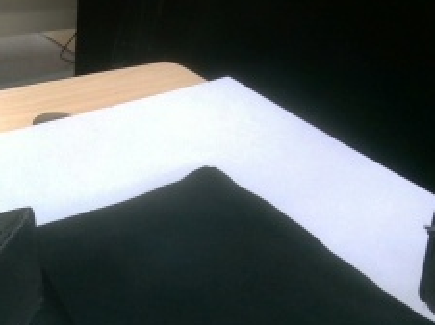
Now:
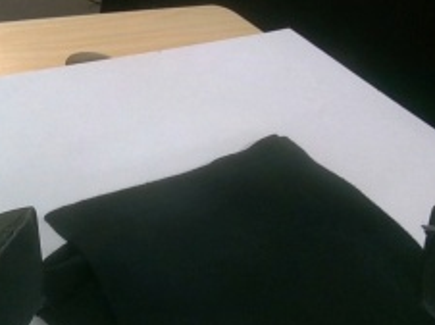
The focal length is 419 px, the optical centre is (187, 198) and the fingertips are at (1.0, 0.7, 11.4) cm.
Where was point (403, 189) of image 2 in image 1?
[320, 205]
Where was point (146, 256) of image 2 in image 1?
[95, 265]
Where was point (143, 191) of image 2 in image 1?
[91, 216]
